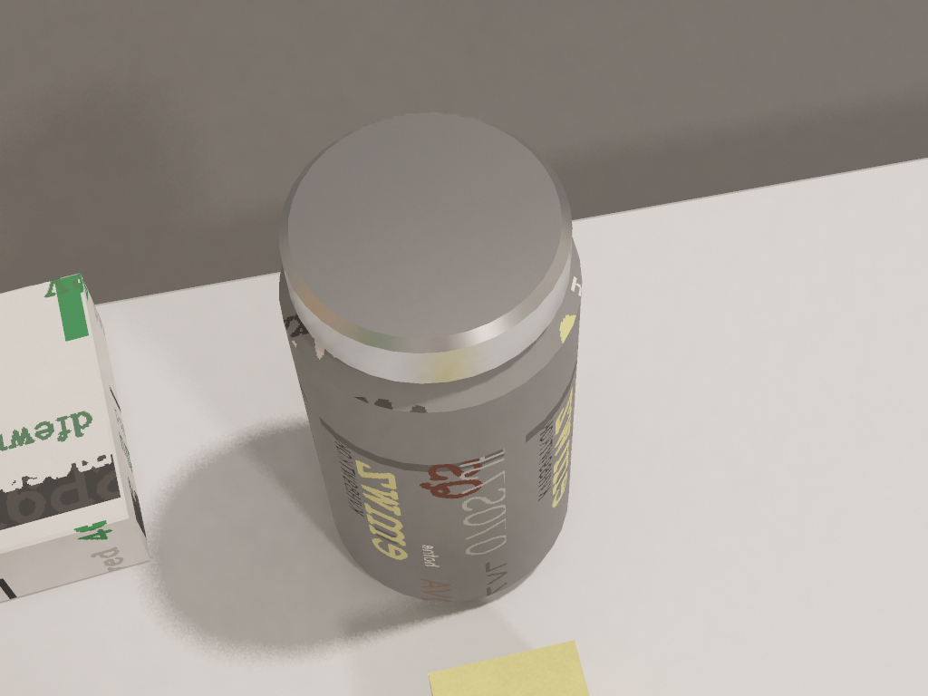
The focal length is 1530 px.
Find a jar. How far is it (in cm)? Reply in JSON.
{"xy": [436, 348], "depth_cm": 27.4}
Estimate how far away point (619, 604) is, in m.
0.377
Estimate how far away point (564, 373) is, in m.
0.308
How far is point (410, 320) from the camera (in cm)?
27.6
